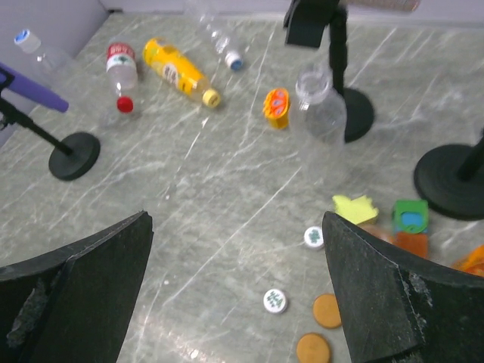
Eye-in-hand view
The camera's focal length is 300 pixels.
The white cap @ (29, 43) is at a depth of 475 millimetres.
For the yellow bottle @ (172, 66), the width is 54 millimetres.
